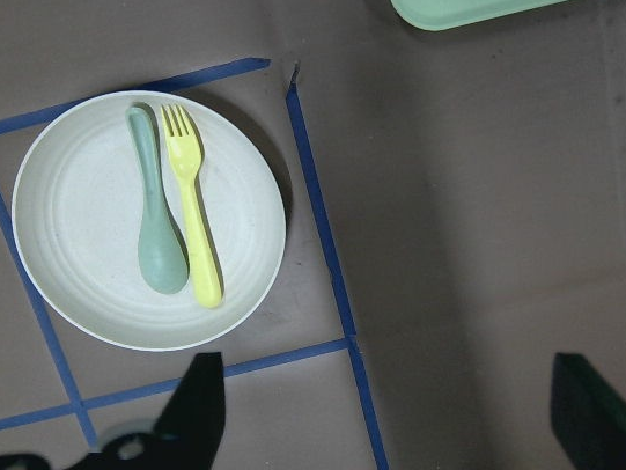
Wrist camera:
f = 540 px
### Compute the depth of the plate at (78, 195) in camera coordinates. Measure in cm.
That's 41.9 centimetres.

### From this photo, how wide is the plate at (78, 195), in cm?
Roughly 20.3 centimetres.

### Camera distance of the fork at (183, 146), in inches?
Roughly 15.9 inches from the viewpoint.

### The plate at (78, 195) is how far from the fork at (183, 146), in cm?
My estimate is 9.5 centimetres.

